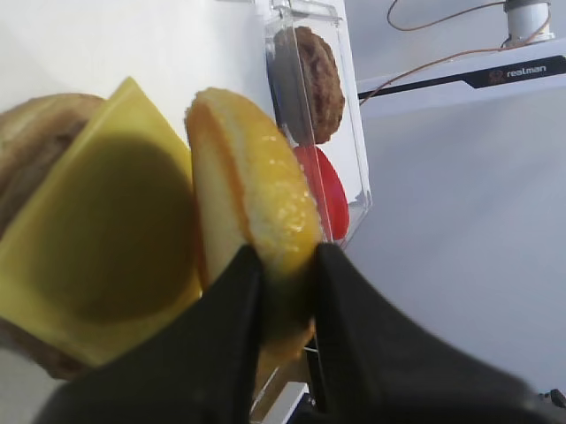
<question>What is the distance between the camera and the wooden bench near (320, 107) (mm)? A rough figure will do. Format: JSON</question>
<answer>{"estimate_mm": null}</answer>
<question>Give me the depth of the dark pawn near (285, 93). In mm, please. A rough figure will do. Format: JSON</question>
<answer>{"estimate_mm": null}</answer>
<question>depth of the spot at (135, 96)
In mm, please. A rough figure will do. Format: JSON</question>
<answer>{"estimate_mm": 158}</answer>
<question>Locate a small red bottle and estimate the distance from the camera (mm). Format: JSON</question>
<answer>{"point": null, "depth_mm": null}</answer>
